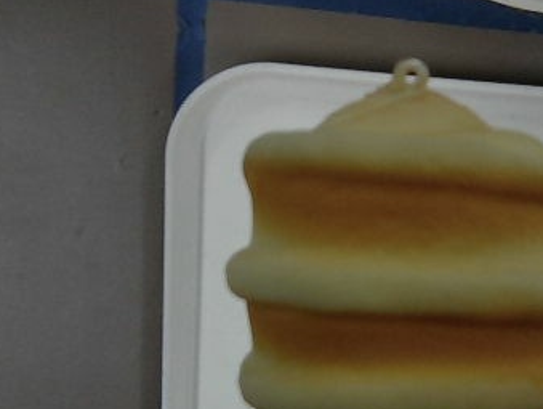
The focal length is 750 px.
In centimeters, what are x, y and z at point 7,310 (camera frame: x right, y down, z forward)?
(-9.9, 4.0, 29.1)

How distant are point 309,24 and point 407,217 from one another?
0.164m

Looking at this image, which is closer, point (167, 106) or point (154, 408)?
point (167, 106)

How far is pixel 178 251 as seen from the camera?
0.906ft

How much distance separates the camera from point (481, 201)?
10.6cm

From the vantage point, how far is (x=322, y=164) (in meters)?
0.108

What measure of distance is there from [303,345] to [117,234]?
18.3 centimetres

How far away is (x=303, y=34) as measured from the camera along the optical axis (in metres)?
0.258

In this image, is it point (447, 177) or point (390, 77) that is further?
point (390, 77)

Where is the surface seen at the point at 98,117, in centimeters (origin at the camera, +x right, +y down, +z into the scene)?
(-6.0, -3.0, 27.2)

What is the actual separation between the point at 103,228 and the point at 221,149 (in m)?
0.054

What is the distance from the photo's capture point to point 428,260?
0.345ft

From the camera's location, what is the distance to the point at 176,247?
0.276m

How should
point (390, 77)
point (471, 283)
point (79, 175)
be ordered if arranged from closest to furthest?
point (471, 283)
point (390, 77)
point (79, 175)

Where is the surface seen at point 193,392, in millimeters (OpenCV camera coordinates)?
(-30, 72, 290)

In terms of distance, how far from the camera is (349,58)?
259mm

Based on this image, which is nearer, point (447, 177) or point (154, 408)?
point (447, 177)

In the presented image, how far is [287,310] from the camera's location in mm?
110

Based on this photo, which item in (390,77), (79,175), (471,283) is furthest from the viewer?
(79,175)

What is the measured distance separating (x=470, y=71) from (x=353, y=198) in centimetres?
16.5

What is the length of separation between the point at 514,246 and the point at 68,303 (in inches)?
8.50

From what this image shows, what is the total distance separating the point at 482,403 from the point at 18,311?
0.225 meters

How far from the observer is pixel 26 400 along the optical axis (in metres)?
0.299
